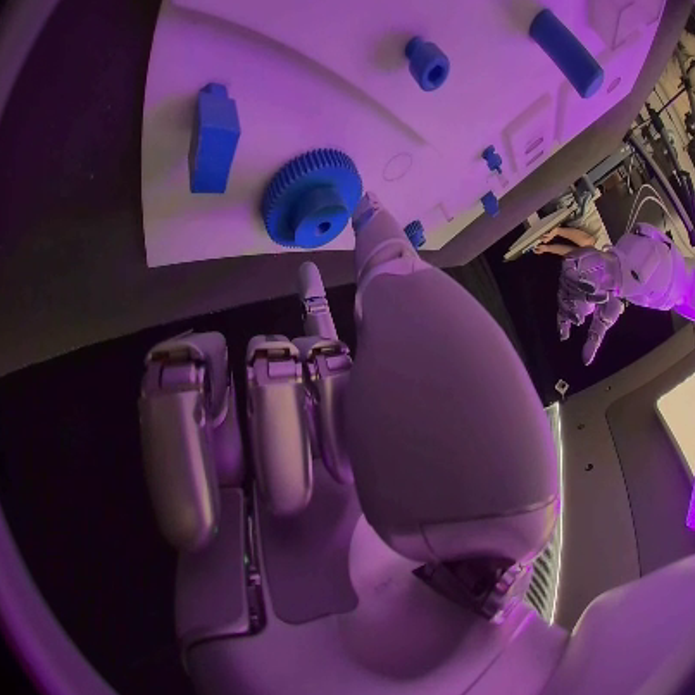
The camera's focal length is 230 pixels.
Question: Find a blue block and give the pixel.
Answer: <212, 135>

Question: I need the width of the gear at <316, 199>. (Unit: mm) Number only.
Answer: 54

